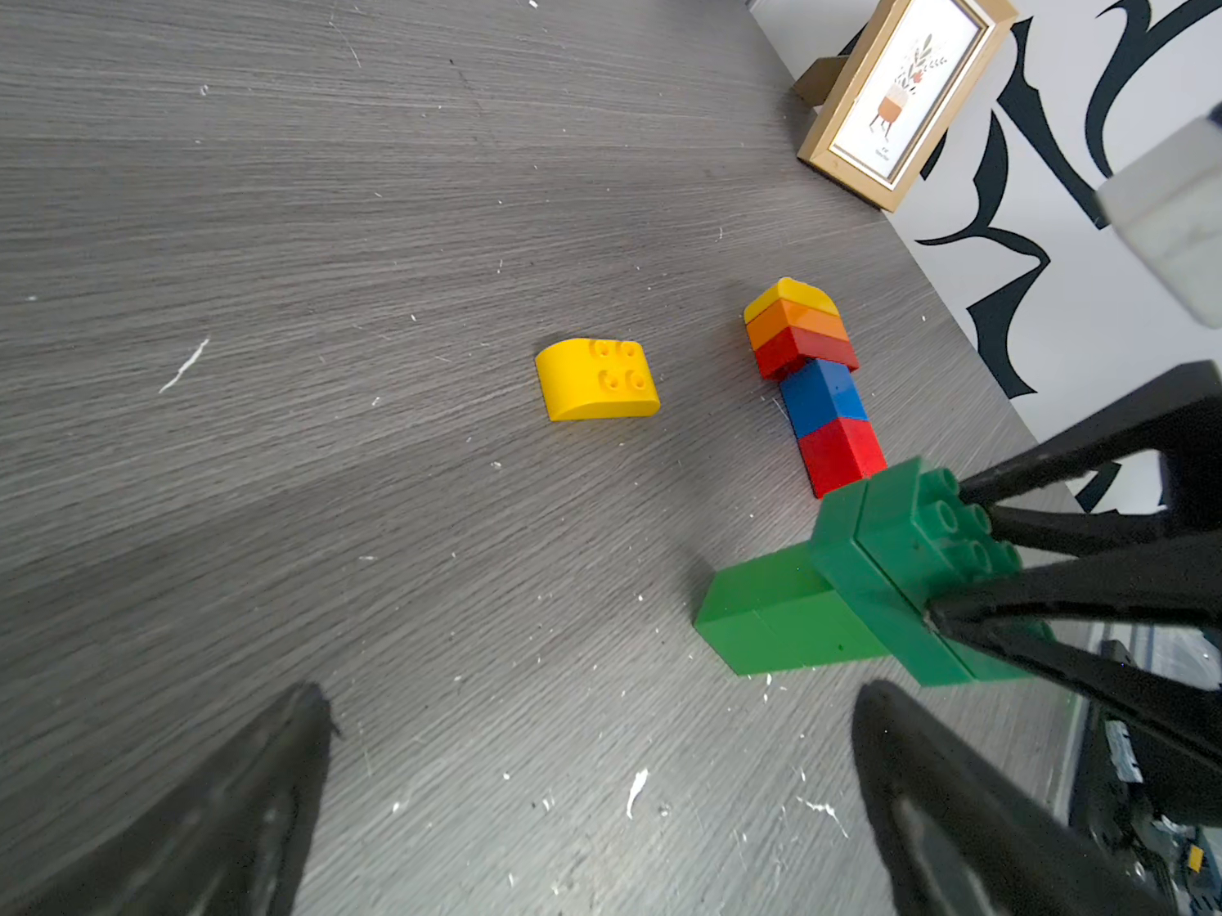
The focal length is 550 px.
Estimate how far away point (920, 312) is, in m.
0.57
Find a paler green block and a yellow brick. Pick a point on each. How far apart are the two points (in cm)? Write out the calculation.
Paler green block: at (772, 621), depth ≈ 21.4 cm
Yellow brick: at (597, 382), depth ≈ 25.2 cm
Difference in the image plane ≈ 11.1 cm
Depth difference = 25.2 - 21.4 = 3.8 cm
Total distance = √(difference in the image plane² + depth difference²) = √(11.1² + 3.8²) = 11.7 cm
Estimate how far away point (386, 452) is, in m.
0.21
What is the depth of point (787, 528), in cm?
30.7
